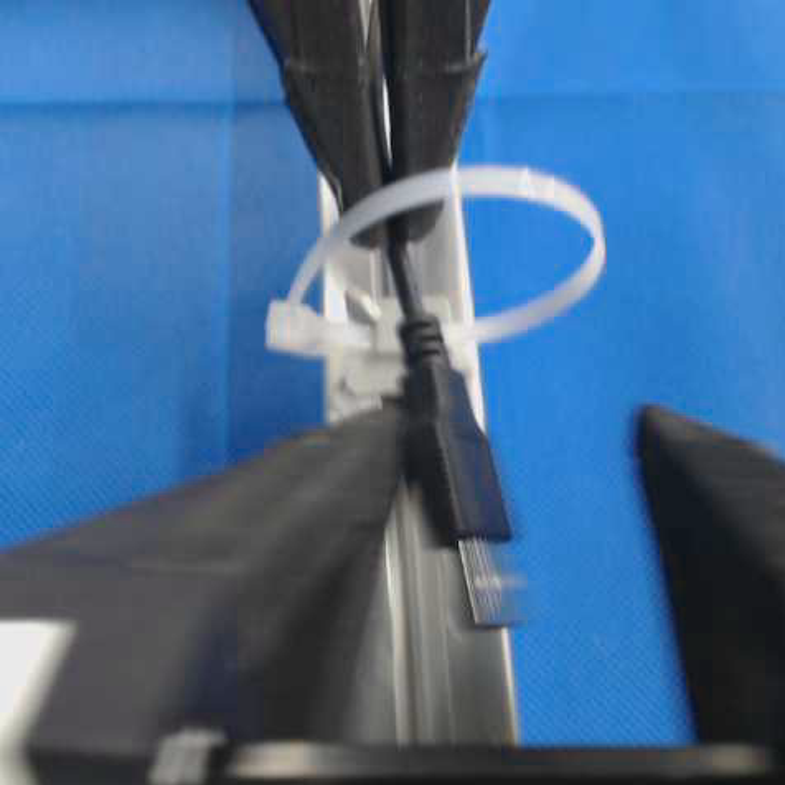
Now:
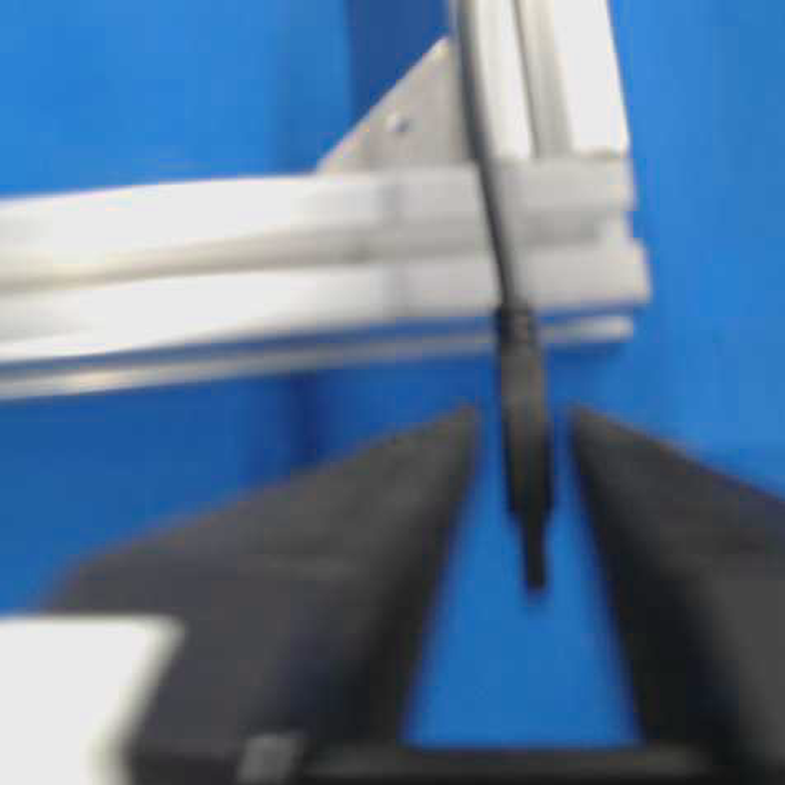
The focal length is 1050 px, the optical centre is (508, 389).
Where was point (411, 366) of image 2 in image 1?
out of view
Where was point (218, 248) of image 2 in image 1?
out of view
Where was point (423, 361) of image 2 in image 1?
out of view
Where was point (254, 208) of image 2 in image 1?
out of view
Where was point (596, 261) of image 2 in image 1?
out of view
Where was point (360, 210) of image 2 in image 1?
out of view
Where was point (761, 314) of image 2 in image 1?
out of view
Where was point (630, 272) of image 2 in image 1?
out of view
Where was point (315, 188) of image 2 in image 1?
out of view
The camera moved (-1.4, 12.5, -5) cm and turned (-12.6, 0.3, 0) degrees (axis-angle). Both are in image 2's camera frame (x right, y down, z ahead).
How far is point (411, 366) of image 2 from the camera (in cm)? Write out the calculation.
Same point in image 1: out of view, so can't triangulate
Depth by eye ≈ 21.0 cm
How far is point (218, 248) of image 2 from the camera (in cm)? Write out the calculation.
Same point in image 1: out of view, so can't triangulate
Depth by eye ≈ 18.9 cm
